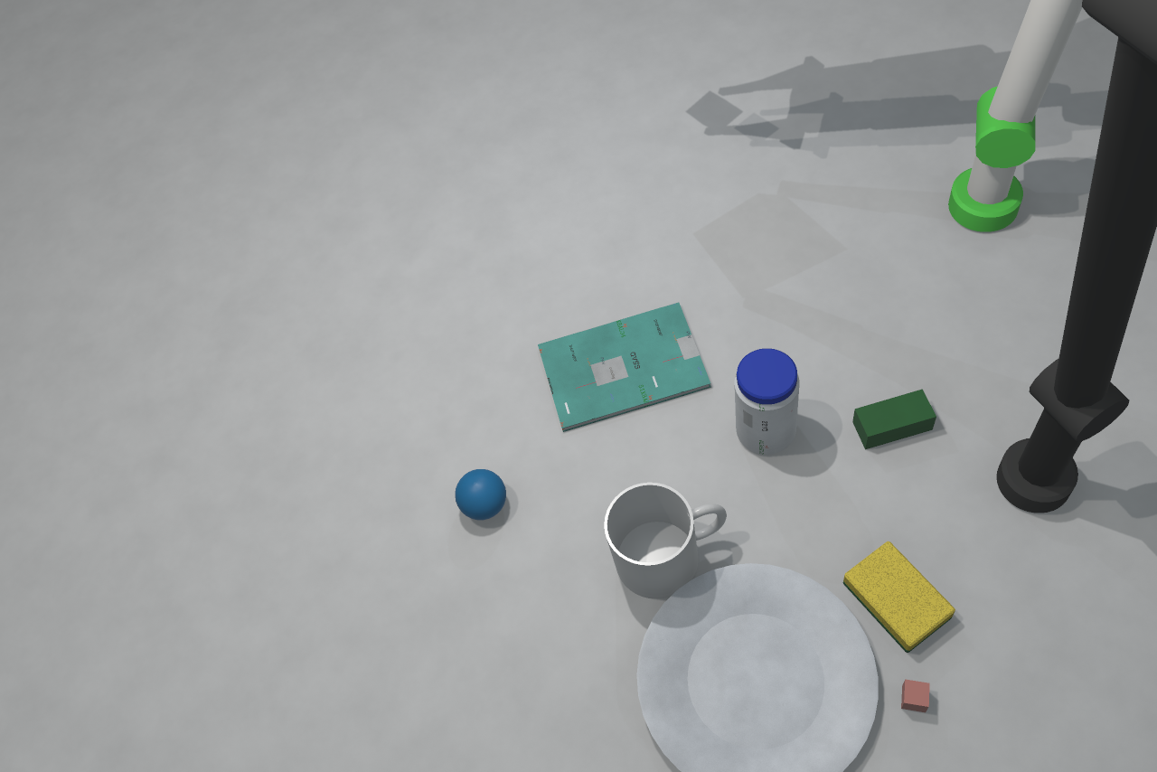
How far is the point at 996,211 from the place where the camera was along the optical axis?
123.0 centimetres

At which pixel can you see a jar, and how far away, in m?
(766,400), 1.047 m

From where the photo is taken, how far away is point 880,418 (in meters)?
1.119

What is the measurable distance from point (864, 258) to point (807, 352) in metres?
0.153

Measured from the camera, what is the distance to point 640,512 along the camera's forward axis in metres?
1.097

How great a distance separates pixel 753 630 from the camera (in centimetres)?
104.7

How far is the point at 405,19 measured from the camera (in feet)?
5.340

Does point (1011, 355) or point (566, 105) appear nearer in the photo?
point (1011, 355)

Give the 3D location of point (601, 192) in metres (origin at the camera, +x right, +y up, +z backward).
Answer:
(0.031, 0.260, -1.383)

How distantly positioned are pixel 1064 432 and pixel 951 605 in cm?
20.0

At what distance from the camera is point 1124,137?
0.581 metres

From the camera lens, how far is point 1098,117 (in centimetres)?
132.4

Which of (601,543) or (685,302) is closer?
(601,543)

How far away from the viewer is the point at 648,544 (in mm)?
1111

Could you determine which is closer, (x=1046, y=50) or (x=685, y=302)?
(x=1046, y=50)

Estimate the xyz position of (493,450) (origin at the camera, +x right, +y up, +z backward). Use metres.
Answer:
(-0.100, -0.075, -1.204)

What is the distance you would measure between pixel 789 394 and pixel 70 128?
1.223 m

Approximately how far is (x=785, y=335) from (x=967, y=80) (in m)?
0.479

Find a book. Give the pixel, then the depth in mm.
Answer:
(623, 366), 1225 mm
